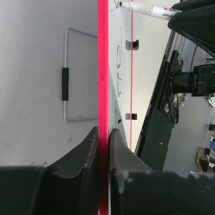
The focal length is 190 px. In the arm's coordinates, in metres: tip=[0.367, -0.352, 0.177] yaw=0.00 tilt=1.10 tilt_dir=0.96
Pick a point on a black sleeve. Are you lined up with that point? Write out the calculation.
Black sleeve: pixel (65, 83)
Going straight down, the gripper lands at: (18, 116)
Error right in the picture ~ 0.073 m
Error up in the picture ~ 0.048 m
Picture right, in the arm's axes = (cos(yaw), sin(yaw)) = (cos(0.00), sin(0.00)) = (1.000, 0.000)
Picture up, in the arm's axes = (-sin(yaw), cos(yaw)) = (0.000, 1.000)
Move = error right * picture right + error up * picture up = 0.073 * (1.000, 0.000) + 0.048 * (0.000, 1.000) = (0.073, 0.048) m
New position = tip + move = (0.367, -0.352) + (0.073, 0.048) = (0.440, -0.304) m
Length of the move = sqrt(0.073**2 + 0.048**2) = 0.087 m
Lined up (within 0.02 m)? 0.087 >= 0.02, so no
